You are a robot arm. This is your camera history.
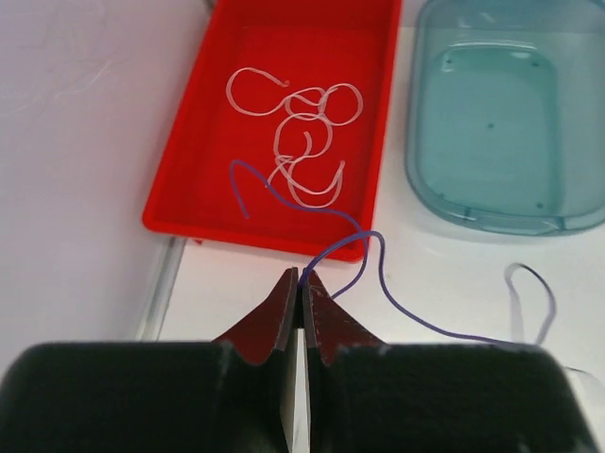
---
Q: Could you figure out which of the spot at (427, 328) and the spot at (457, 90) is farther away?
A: the spot at (457, 90)
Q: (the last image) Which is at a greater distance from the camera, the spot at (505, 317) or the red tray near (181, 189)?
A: the red tray near (181, 189)
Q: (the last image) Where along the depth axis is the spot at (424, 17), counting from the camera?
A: ~52.6cm
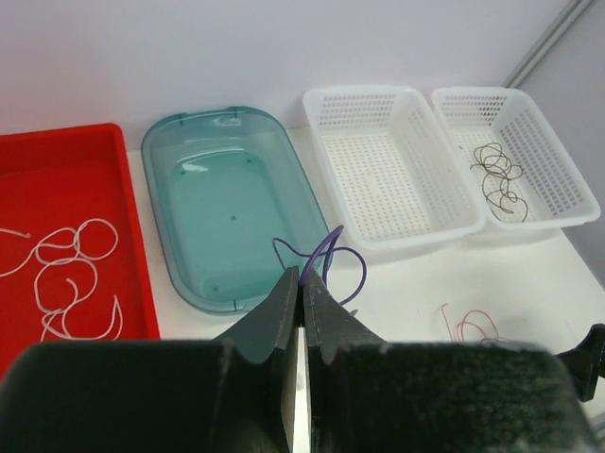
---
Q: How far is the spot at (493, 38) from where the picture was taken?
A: ~74.3cm
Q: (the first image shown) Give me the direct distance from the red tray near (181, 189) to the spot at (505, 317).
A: ~45.9cm
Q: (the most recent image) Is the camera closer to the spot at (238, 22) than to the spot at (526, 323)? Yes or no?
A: yes
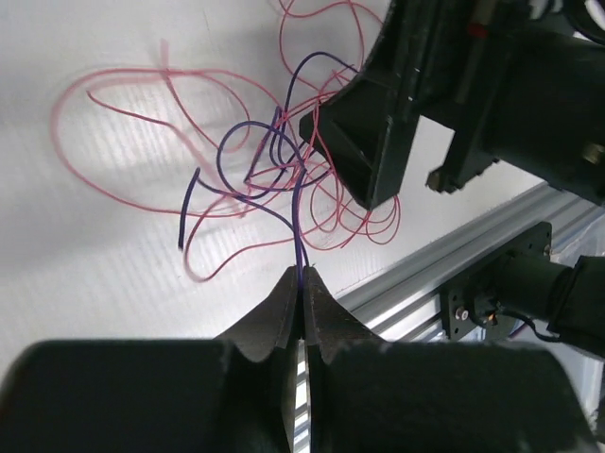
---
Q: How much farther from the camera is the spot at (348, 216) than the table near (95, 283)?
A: ~7.9cm
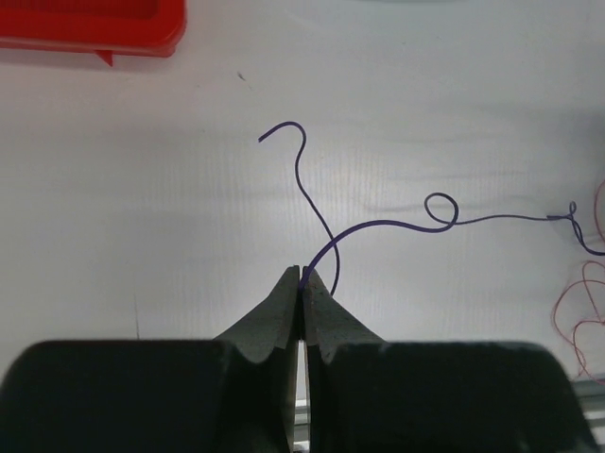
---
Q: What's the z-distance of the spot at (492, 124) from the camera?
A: ~31.4cm
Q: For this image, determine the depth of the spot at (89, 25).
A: ~19.8cm
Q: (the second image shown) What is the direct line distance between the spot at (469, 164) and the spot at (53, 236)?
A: ~84.2cm
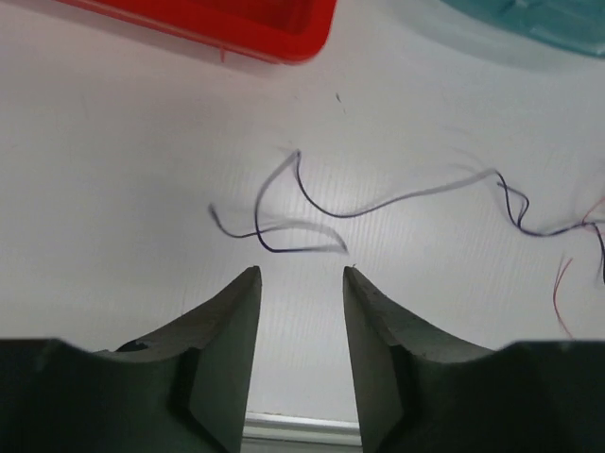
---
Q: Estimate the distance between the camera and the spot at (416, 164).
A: ~30.7cm
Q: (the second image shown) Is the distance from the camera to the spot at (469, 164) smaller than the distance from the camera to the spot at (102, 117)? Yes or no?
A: no
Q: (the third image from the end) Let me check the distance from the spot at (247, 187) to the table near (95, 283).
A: ~10.1cm
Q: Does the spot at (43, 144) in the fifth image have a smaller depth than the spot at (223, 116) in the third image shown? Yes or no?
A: no
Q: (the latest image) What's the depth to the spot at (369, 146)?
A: ~30.0cm
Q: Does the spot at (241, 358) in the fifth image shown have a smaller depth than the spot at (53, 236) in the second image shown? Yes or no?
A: yes
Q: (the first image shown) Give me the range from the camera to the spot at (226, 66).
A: ~61.6cm
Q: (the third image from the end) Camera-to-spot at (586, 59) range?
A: ~13.0cm
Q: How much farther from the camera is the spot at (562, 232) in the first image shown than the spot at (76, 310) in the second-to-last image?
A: 10.7cm
